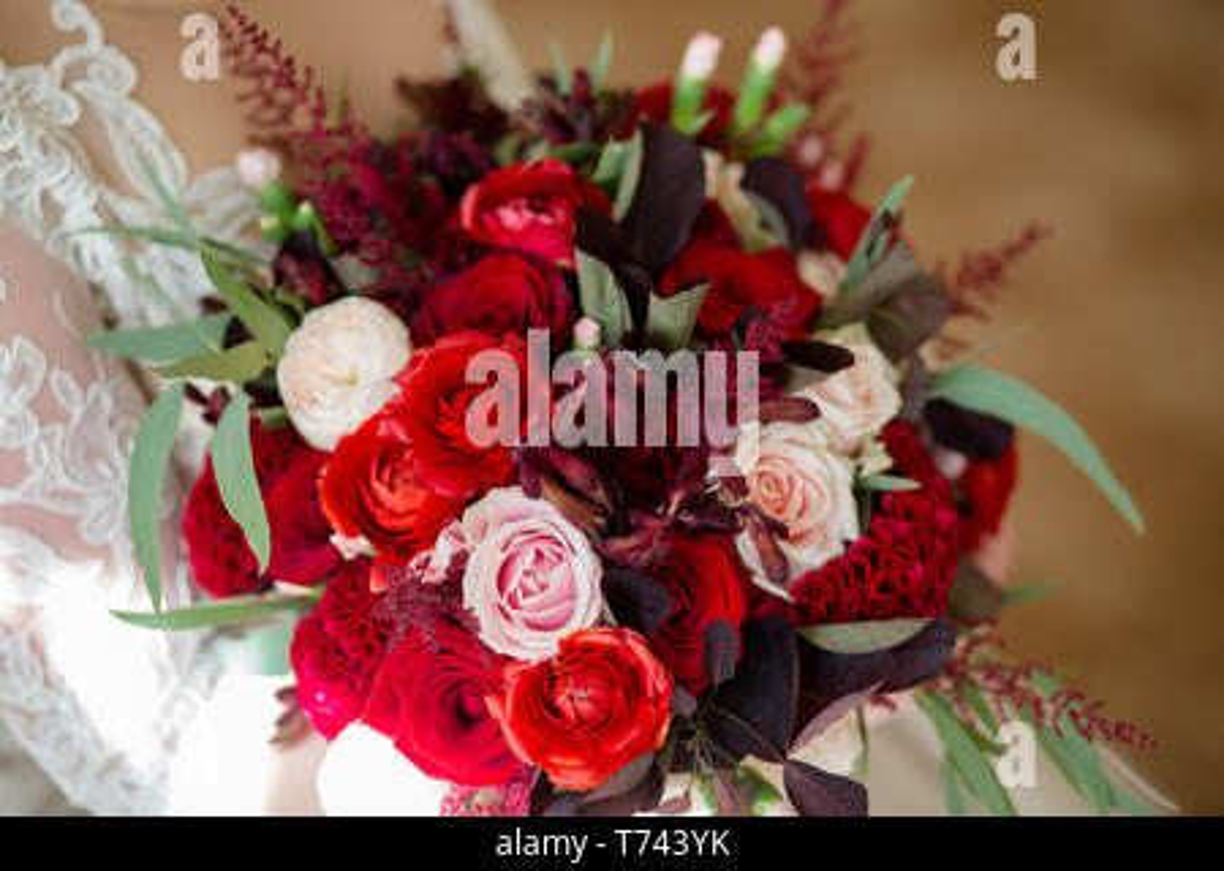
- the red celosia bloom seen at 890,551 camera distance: 13 inches
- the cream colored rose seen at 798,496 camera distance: 13 inches
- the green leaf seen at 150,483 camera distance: 14 inches
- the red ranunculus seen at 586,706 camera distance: 11 inches
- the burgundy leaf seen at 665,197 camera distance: 14 inches
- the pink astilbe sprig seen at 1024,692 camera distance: 14 inches
